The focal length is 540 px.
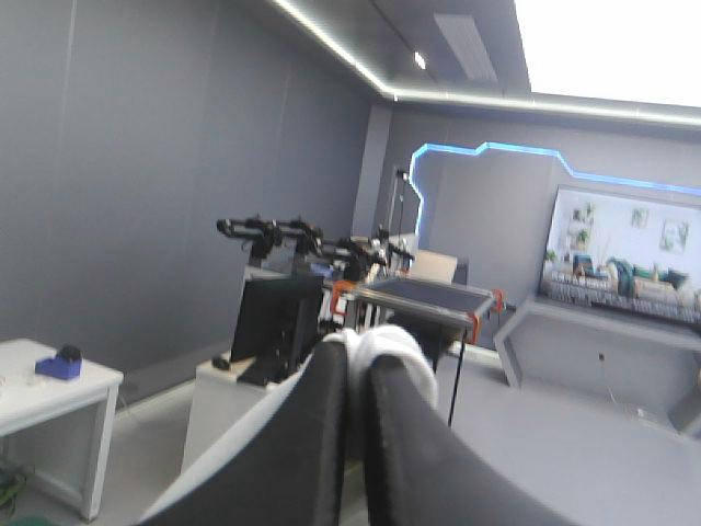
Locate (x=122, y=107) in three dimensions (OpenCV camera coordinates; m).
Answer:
(-1.101, -0.628, 2.641)

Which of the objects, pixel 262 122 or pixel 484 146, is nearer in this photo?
pixel 262 122

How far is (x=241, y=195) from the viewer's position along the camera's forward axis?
148.96 inches

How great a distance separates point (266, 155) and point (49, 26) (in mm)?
1892

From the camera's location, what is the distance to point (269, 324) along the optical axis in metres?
2.400

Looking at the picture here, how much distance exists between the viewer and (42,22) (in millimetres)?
2186

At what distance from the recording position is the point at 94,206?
2.605 metres

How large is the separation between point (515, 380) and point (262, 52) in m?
3.435

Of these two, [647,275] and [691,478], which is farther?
[647,275]

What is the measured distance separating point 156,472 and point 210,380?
644 millimetres

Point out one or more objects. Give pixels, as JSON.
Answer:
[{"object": "ceiling light", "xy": [608, 49]}]

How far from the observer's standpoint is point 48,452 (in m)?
2.378

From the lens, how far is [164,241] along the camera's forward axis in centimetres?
312.3

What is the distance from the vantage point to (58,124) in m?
2.333

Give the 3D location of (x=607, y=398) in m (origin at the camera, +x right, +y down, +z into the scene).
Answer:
(2.265, 1.413, 4.798)

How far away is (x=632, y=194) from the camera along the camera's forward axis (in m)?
4.934

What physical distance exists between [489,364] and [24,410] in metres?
4.213

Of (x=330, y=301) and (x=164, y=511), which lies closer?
(x=164, y=511)
